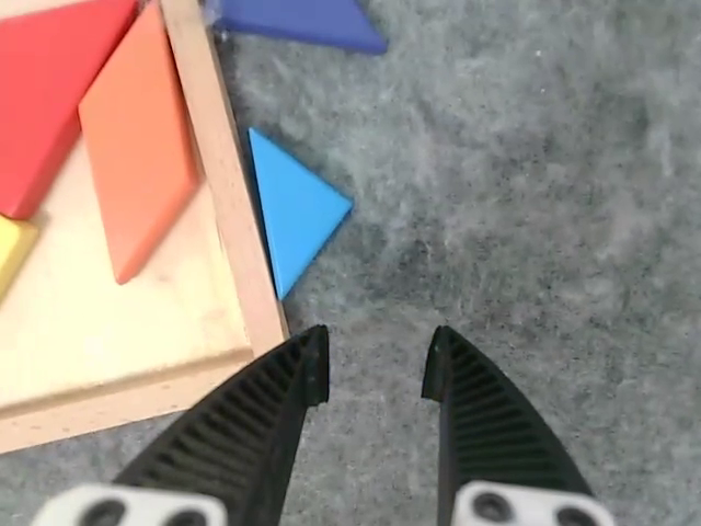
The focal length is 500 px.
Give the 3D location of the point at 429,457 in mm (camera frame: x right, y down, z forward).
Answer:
(26, 63, 157)

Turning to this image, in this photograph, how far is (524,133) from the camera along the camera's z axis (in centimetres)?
14.6

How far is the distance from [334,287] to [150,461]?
78 mm

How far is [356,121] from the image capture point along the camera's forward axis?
14.5 cm

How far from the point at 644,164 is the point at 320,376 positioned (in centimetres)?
11.4

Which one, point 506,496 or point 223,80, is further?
point 223,80

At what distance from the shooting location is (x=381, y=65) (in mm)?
143

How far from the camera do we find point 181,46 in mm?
133

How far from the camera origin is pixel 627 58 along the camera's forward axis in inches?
5.69

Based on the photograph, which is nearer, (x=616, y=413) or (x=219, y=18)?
(x=219, y=18)

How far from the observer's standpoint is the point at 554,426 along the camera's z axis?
158 millimetres

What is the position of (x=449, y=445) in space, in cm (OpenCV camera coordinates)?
(1.8, 3.3, 8.9)

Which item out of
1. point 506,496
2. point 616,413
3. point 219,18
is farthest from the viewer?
point 616,413

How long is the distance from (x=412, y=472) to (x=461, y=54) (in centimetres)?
12.7

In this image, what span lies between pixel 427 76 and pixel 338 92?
0.026m

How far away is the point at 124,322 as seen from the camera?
14.8cm

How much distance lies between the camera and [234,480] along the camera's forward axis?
8.1 cm

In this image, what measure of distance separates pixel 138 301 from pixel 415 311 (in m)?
0.083

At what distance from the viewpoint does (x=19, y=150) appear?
5.37 inches

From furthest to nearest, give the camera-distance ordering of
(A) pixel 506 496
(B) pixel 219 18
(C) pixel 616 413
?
1. (C) pixel 616 413
2. (B) pixel 219 18
3. (A) pixel 506 496

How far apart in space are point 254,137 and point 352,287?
5.2cm

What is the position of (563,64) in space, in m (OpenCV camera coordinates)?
(0.063, -0.056, 0.144)
